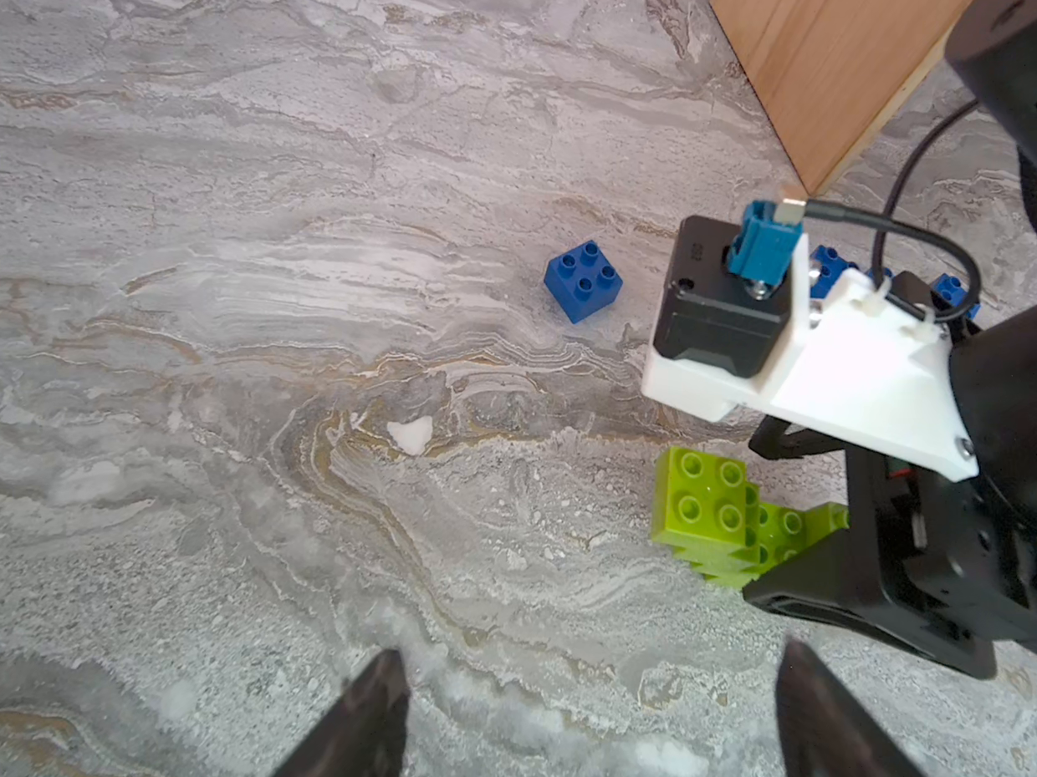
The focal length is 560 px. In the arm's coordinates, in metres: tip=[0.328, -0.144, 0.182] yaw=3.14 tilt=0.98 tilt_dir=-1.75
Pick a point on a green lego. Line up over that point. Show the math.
Green lego: at (712, 494)
Where the gripper would land: (495, 671)
Offset right in the picture ≈ 0.072 m
Offset up in the picture ≈ 0.056 m
Picture right, in the arm's axes = (cos(yaw), sin(yaw)) = (cos(3.14), sin(3.14)) = (-1.000, 0.002)
Picture up, in the arm's axes = (-sin(yaw), cos(yaw)) = (-0.002, -1.000)
Move = offset right × picture right + offset up × picture up = 0.072 × (-1.000, 0.002) + 0.056 × (-0.002, -1.000) = (-0.072, -0.056) m
Goal = tip + move = (0.328, -0.144) + (-0.072, -0.056) = (0.256, -0.200) m
Length of the move = √((-0.072)² + (-0.056)²) = 0.091 m
Already lined up (within 0.02 m)? 0.091 ≥ 0.02, so no
